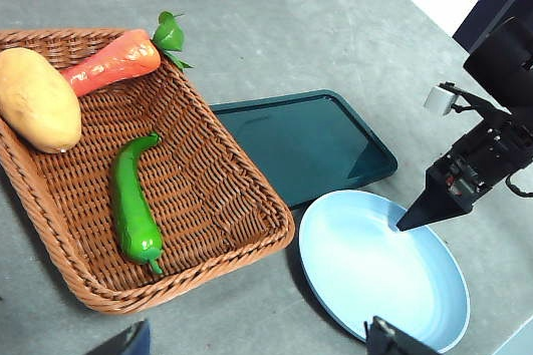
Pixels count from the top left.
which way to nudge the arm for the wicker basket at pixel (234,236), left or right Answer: left
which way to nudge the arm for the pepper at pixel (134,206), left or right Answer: left
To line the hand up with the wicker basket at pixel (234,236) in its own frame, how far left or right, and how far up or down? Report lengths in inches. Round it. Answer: left 1 inch; down 3 inches
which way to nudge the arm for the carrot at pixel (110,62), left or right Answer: left
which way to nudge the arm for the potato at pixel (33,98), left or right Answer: left
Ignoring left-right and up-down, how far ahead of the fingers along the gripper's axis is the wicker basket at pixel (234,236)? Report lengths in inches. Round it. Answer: about 11 inches
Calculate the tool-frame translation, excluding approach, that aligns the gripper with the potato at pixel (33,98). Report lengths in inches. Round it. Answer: left 7 inches; up 2 inches
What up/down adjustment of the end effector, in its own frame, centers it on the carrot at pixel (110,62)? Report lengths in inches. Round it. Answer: up 3 inches
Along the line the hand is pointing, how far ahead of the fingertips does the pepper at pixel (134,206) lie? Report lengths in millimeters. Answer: about 241 millimeters
